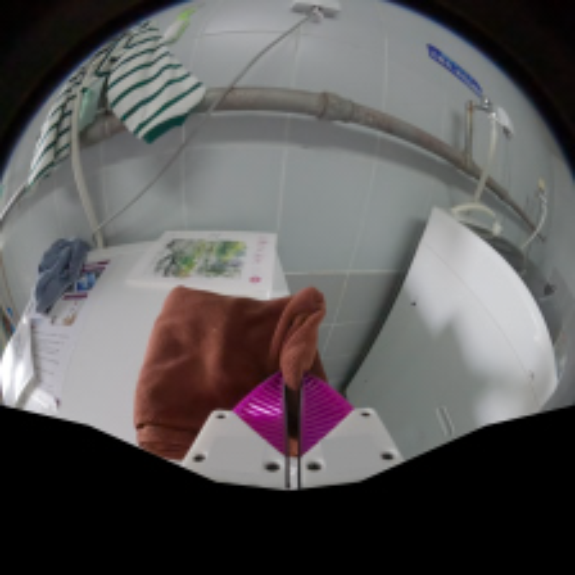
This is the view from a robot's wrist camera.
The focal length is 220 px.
### Measured from the camera, is the surface at column 119, row 193 farther than the surface at column 227, row 381? Reply YES or NO.
YES.

### How far is it from the surface at column 440, row 347 over to the surface at column 391, row 147 in centimeters? Just the number.
45

### Range to the surface at column 286, row 196 in centimeters? Just the number.
43

### How far is the surface at column 227, row 381 located from the surface at column 173, row 201 in centimeters? Just the number.
39

### Give me the depth of the surface at column 173, row 201. Give it in centimeters. Just the number.
39

### I'd like the distance from the camera to the surface at column 283, row 465. Give it in centimeters. Just the number.
6

